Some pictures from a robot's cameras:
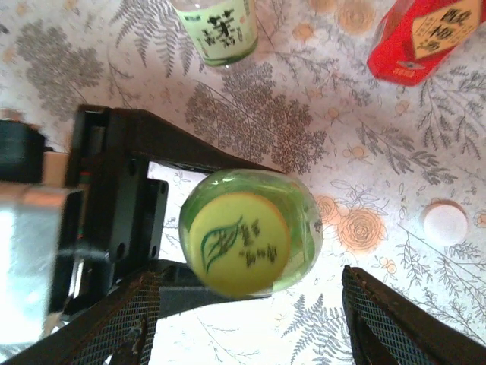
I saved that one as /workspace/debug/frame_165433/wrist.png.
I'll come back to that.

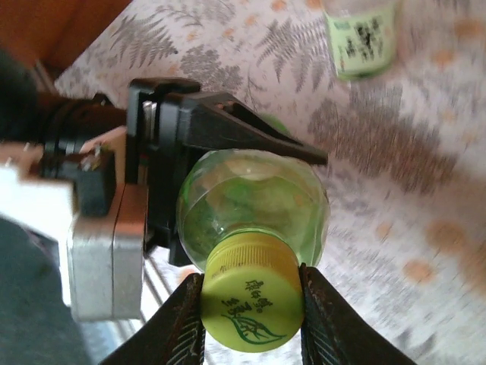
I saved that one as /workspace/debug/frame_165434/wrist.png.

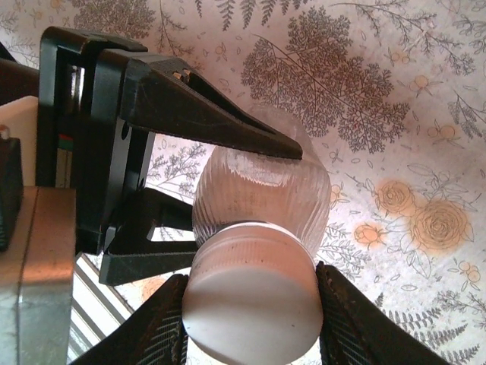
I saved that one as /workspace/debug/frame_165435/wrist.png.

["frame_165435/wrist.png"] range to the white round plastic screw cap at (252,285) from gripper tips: 2.0 centimeters
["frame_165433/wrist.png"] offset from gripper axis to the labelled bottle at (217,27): left: 2.4 centimeters / up: 7.8 centimeters
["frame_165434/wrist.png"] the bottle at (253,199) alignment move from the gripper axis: right: 0.2 centimeters / up: 1.7 centimeters
